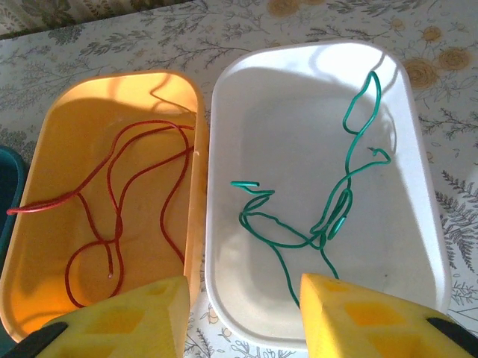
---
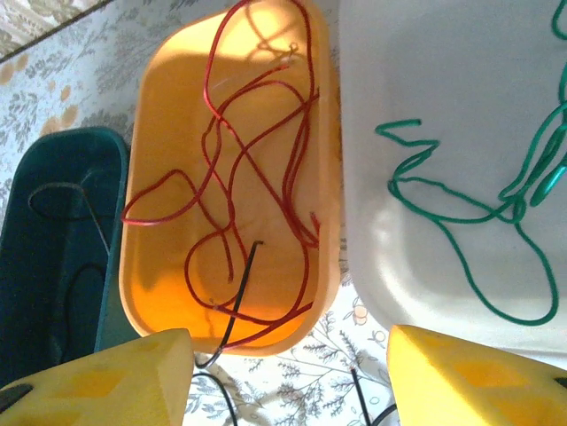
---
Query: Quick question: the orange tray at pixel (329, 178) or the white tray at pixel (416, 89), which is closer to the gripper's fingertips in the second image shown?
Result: the orange tray
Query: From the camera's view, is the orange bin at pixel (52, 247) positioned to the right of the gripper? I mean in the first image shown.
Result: no
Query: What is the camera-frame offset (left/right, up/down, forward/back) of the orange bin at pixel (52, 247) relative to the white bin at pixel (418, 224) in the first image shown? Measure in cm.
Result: left by 31.3 cm / down by 3.3 cm / forward by 6.6 cm
